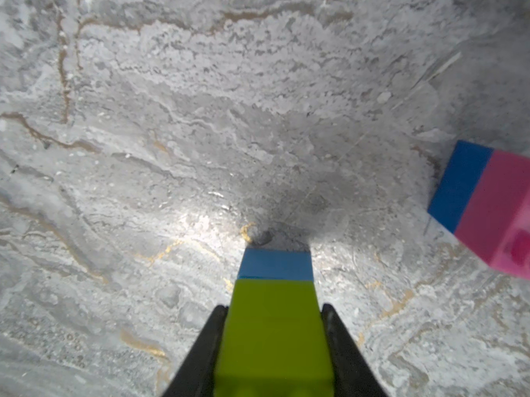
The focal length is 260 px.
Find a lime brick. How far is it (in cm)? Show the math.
Pixel: (275, 331)
Endpoints: (220, 344), (327, 344)
Size in the image = 327 - 220 = 107 px
Physical size ~ 2.9 cm
Depth = focal length * physical size / size in the image = 260 * 2.9 / 107 = 7.0 cm
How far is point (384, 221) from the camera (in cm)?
11.5
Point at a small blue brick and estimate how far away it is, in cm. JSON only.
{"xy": [470, 158], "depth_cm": 9.6}
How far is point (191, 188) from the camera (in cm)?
11.6
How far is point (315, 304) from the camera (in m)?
0.086
